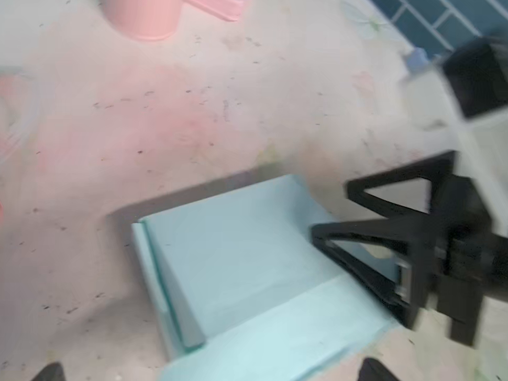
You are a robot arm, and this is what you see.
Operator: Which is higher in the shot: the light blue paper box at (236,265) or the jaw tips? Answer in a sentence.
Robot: In the shot, the light blue paper box at (236,265) appears higher than the jaw tips.
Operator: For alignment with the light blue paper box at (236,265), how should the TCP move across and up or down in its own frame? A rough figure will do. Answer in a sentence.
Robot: The gripper should go 21 mm to the right and 72 mm down.
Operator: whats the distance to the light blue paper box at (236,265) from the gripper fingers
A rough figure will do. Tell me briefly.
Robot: approx 147 mm
